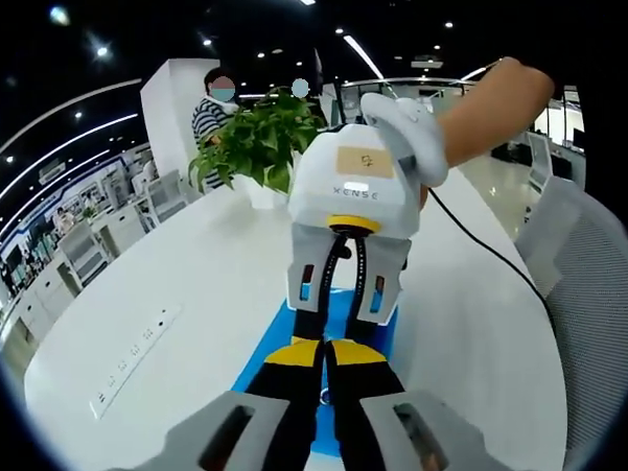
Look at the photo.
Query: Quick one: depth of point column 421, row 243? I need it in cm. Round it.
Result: Roughly 37 cm.
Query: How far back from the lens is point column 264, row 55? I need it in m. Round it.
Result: Roughly 3.13 m.
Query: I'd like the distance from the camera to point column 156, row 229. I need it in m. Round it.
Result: Roughly 0.78 m.
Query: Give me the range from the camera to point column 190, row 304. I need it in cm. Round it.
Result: Roughly 34 cm.
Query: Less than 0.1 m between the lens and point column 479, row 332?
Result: Nope.
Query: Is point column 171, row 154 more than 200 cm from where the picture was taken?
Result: Yep.
